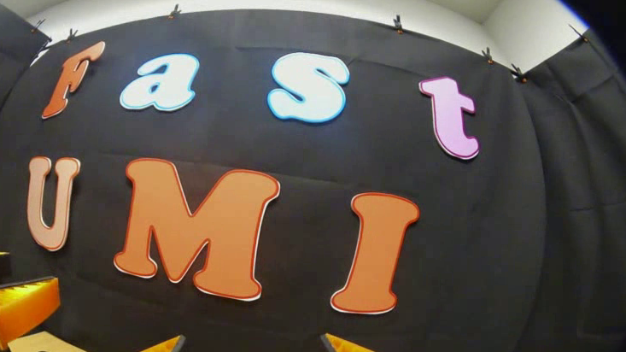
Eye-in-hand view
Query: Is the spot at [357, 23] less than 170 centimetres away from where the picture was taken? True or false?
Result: True
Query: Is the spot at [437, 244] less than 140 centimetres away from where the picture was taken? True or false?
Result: True
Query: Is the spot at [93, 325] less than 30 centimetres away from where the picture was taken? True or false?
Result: False
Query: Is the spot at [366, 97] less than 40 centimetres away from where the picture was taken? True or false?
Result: False
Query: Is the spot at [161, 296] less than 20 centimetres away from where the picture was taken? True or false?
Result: False
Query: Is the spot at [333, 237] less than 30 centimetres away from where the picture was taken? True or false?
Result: False
